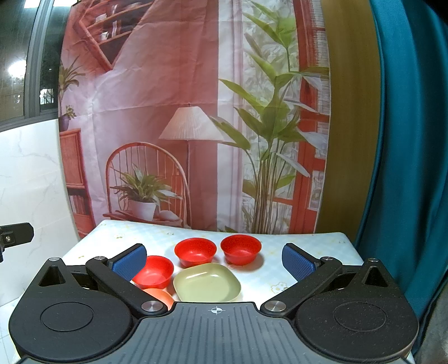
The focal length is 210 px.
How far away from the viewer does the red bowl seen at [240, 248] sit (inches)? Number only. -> 25.0
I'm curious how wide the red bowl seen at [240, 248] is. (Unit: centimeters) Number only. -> 11.2
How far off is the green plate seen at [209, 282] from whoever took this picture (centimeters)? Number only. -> 50.6
